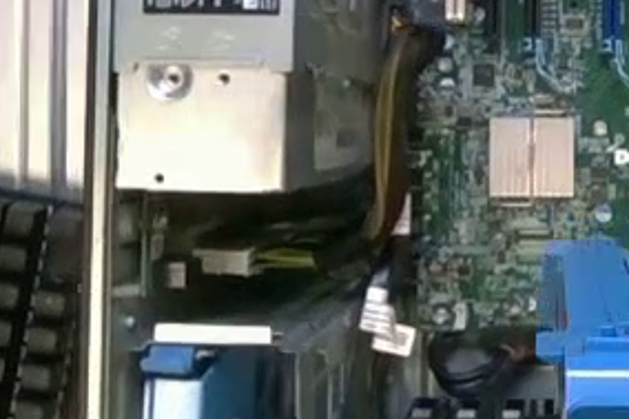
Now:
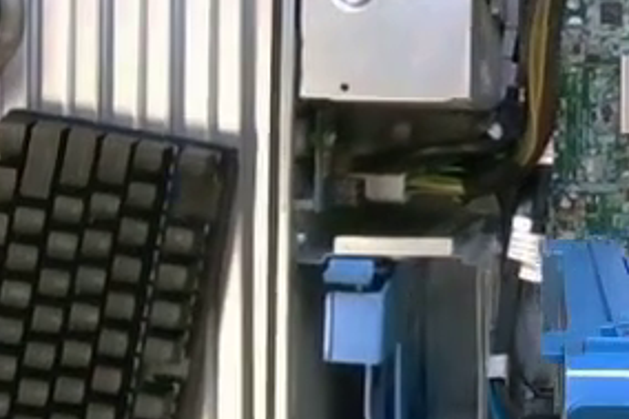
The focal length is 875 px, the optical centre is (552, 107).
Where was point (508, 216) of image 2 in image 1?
[364, 285]
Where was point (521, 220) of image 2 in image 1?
[376, 291]
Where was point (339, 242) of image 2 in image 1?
[160, 330]
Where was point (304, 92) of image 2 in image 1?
[119, 182]
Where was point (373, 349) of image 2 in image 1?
out of view
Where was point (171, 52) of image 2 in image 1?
[52, 110]
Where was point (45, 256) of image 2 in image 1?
out of view
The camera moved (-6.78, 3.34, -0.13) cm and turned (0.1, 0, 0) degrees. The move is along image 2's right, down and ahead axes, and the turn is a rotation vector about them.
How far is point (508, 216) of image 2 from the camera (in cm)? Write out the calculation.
Match in image 1: (364, 285)
Lens distortion: small
With the camera's turn undone = (364, 285) rotated by (-0.1, 0, 0) degrees = (364, 287)
Shift in x = 364 - 508 = -144 px
Pixels from centre = 364 - 552 = -188 px
Depth = (focal length * move right - pixels from centre * move ahead) / shift = (875 * (-6.78) - (-188) * (-0.13)) / (-144) = (-5932.5 - 24.44) / (-144) = -5956.94 / (-144) = 41.4 cm
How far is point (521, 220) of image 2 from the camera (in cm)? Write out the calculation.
Match in image 1: (376, 291)
Lens distortion: small
With the camera's turn undone = (376, 291) rotated by (-0.1, 0, 0) degrees = (376, 293)
Shift in x = 376 - 521 = -145 px
Pixels from centre = 376 - 552 = -176 px
Depth = (focal length * move right - pixels from centre * move ahead) / shift = (875 * (-6.78) - (-176) * (-0.13)) / (-145) = (-5932.5 - 22.88) / (-145) = -5955.38 / (-145) = 41.1 cm
